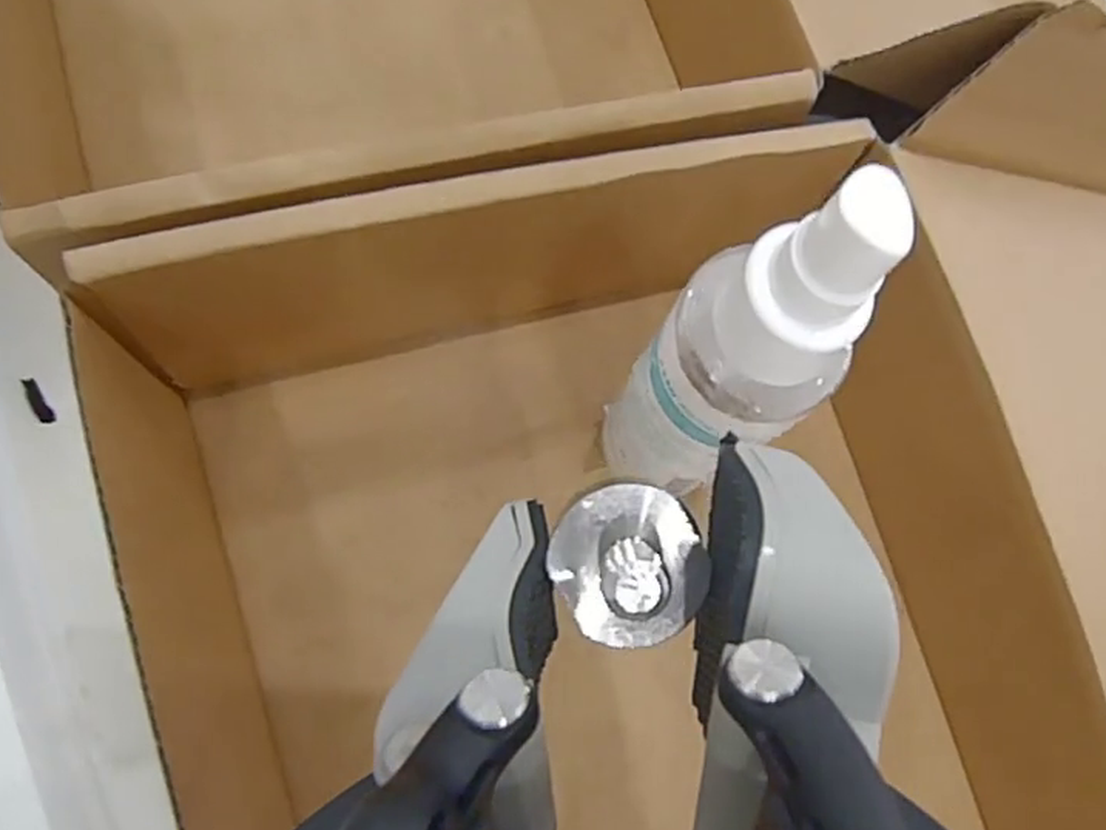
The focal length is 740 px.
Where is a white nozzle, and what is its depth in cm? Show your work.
Pixel: (839, 252)
Opposite edges: (773, 329), (911, 201)
Span in pixels = √((911 − 773)² + (329 − 201)²) = 188 px
Real span ≈ 3.2 cm
Distance from the camera = focal length × real span ÷ span in pixels = 740 × 3.2 ÷ 188 = 12.6 cm
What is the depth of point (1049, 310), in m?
0.239
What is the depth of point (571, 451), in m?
0.241
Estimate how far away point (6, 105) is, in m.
0.165
